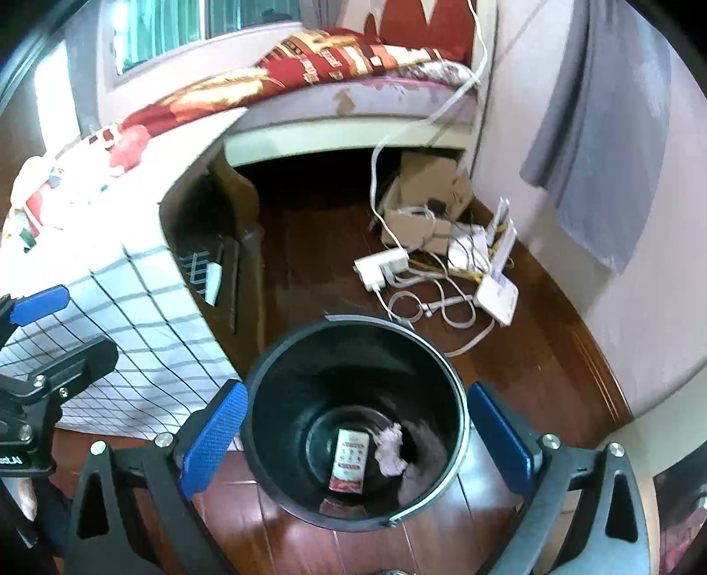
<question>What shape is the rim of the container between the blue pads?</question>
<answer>The rim of the container is round.</answer>
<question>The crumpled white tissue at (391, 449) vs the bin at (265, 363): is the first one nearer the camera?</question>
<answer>Nope</answer>
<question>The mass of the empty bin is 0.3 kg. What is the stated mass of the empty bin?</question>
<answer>0.3 kg</answer>
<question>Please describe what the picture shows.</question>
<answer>The picture shows a robotic gripper on either side of a bin in a bedroom with a dark wooden floor.</answer>
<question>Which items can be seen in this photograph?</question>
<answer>The items in view include a bin, a bed, a checked cloth, a cardboard box, white cables, white electronic devices, a grey hanging cloth and gripper arms with blue pads.</answer>
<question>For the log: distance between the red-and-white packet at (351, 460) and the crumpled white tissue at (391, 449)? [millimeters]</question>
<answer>69</answer>
